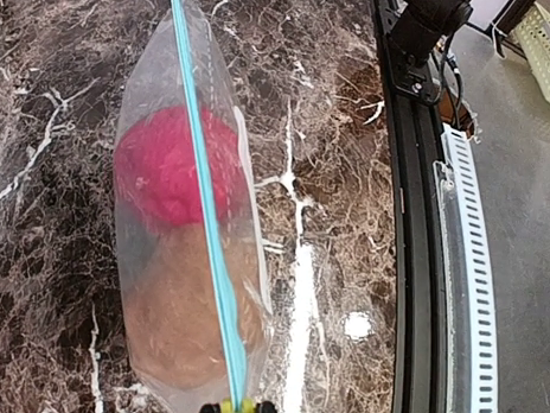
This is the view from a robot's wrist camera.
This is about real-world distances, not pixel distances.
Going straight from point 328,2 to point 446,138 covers two hundred sixty millimetres.
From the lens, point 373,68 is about four hundred ninety-four millimetres away.
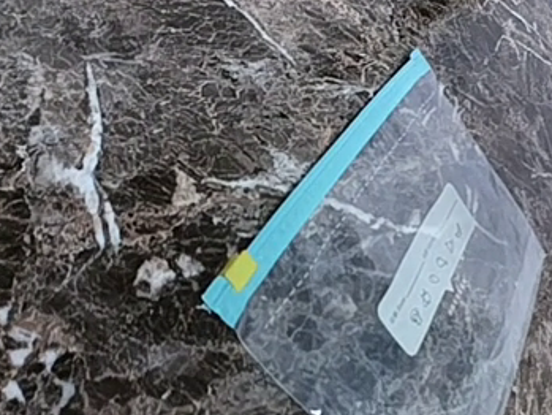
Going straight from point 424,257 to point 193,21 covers one hundred sixty-eight millimetres.
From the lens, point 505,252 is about three hundred thirty millimetres away.
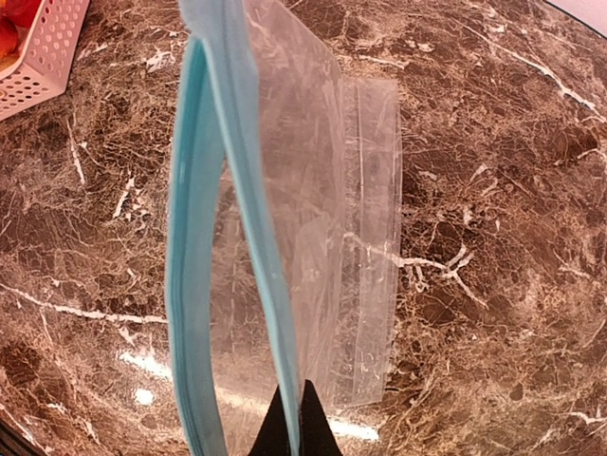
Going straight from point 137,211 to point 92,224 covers fifty-three millimetres.
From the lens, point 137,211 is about two hundred fifty-nine millimetres away.
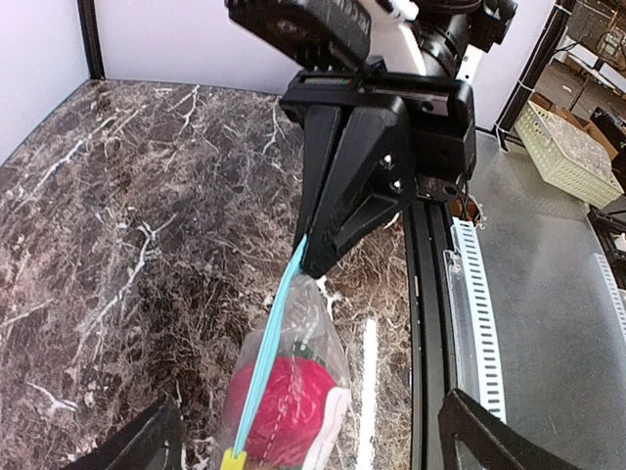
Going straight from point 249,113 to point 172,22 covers three hundred four millimetres.
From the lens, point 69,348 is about two hundred eighty-eight millimetres away.
